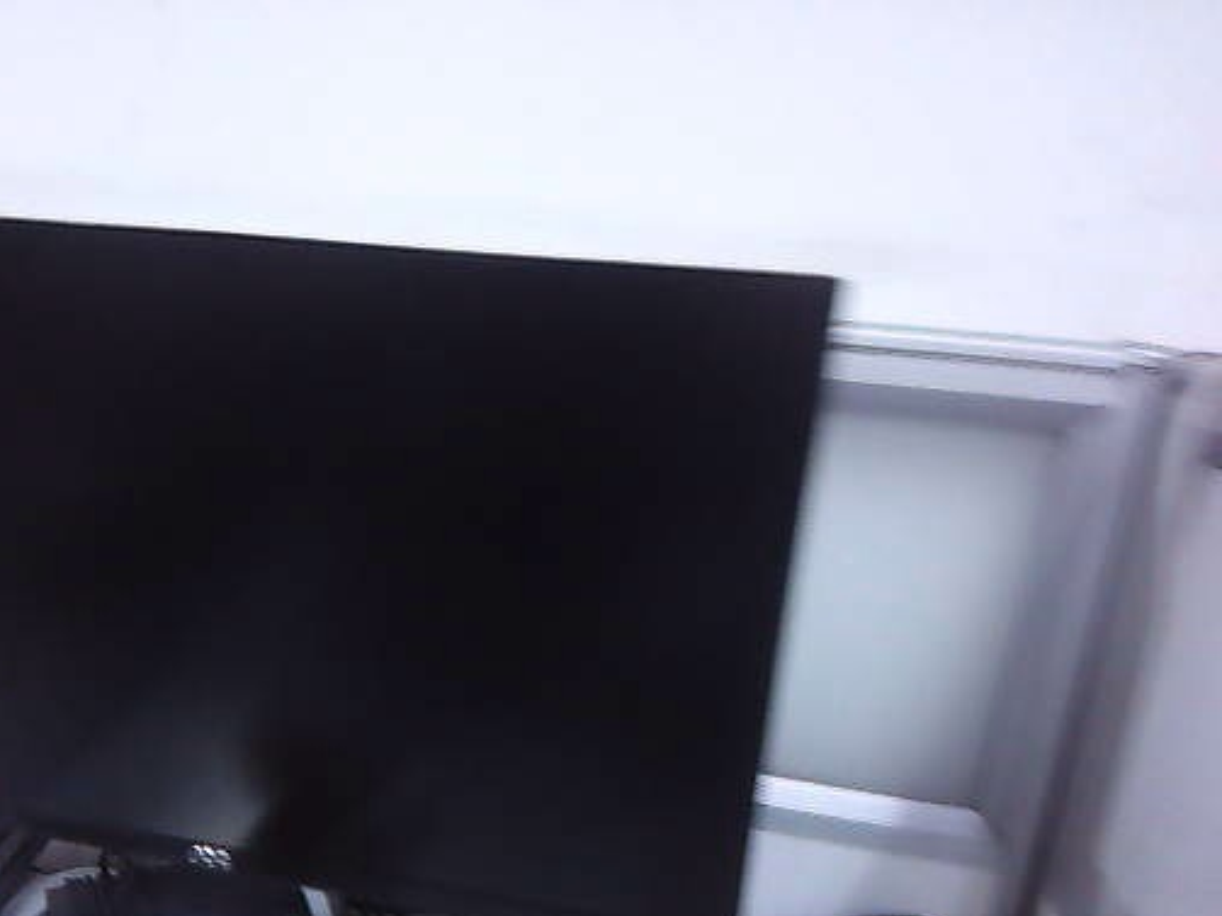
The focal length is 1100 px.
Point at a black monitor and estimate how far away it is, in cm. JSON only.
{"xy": [351, 564], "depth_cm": 52.6}
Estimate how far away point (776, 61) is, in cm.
60.6
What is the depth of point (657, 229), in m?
0.64
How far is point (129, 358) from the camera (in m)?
0.52
